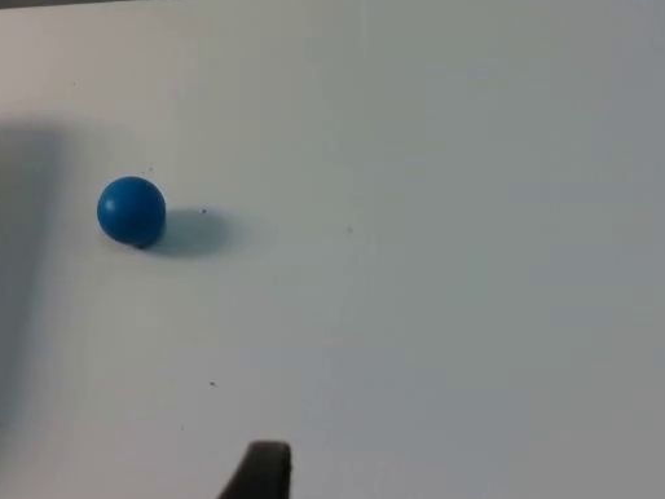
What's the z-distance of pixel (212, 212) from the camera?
Maybe 21.1 inches.
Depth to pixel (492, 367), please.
Close to 17.6 inches.
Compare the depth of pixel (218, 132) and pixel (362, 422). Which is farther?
That would be pixel (218, 132).
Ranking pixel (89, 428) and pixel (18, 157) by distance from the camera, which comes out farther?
Farther: pixel (18, 157)
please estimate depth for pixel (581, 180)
About 21.6 inches from the camera.
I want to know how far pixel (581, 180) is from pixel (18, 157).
Just about 15.7 inches.
